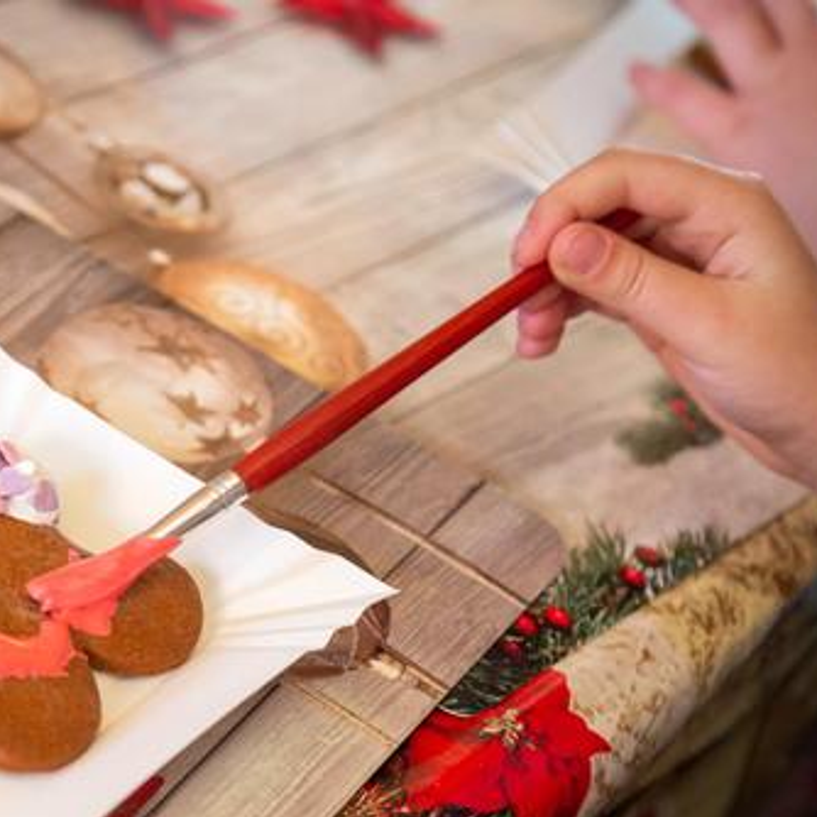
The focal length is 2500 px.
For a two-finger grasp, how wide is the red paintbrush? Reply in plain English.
About 8 millimetres, judging by the image.
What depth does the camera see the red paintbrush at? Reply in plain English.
I'd estimate 558 millimetres.
